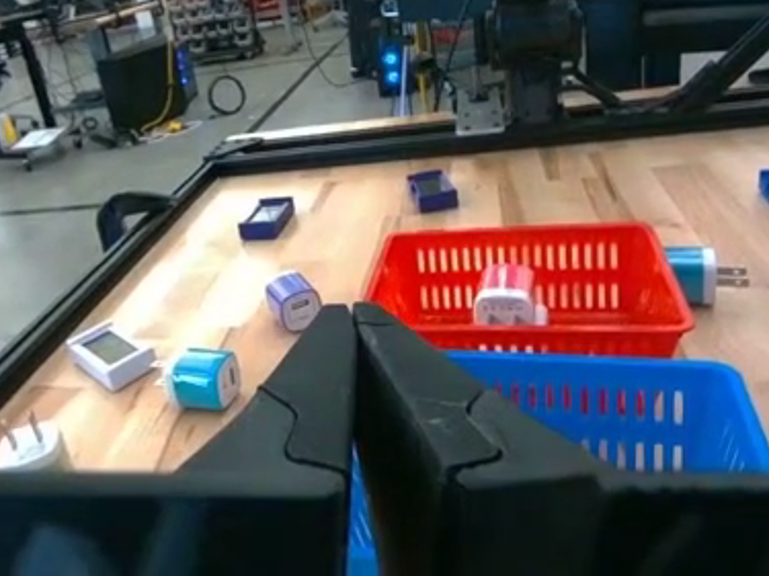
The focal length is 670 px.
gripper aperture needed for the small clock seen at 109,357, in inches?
To grasp the small clock seen at 109,357, the gripper must open about 1.4 inches.
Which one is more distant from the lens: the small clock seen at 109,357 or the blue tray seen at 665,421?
Between the small clock seen at 109,357 and the blue tray seen at 665,421, the greater distance from the camera belongs to the small clock.
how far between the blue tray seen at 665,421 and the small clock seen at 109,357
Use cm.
The distance separating the blue tray seen at 665,421 and the small clock seen at 109,357 is roughly 31.6 centimetres.
